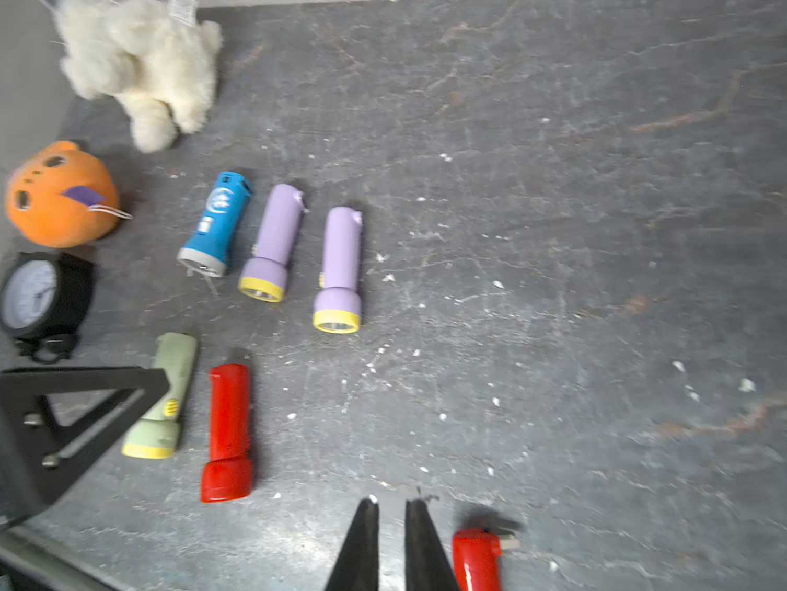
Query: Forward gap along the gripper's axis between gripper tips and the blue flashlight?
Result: 0.307m
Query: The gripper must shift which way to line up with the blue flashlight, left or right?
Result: Left
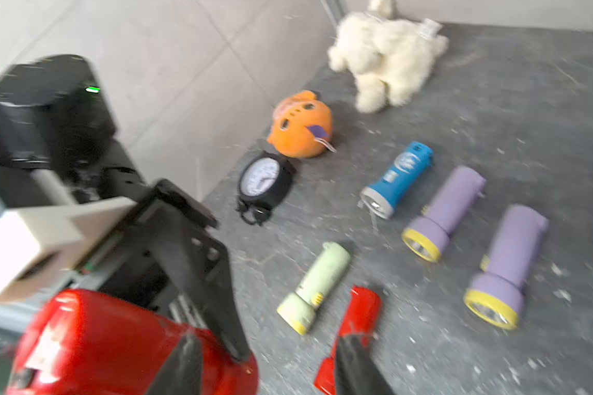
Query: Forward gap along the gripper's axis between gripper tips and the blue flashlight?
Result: 0.345m
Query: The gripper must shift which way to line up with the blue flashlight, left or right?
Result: Right
